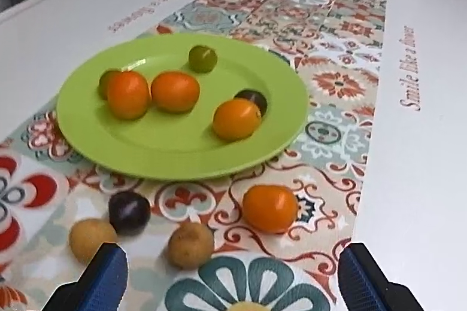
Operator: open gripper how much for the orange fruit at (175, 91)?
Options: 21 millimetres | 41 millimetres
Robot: 41 millimetres
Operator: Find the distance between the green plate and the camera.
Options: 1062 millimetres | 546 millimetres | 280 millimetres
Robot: 280 millimetres
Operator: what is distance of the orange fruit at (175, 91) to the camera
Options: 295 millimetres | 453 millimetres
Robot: 295 millimetres
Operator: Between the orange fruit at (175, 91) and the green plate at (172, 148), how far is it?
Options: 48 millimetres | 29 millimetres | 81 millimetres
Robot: 48 millimetres
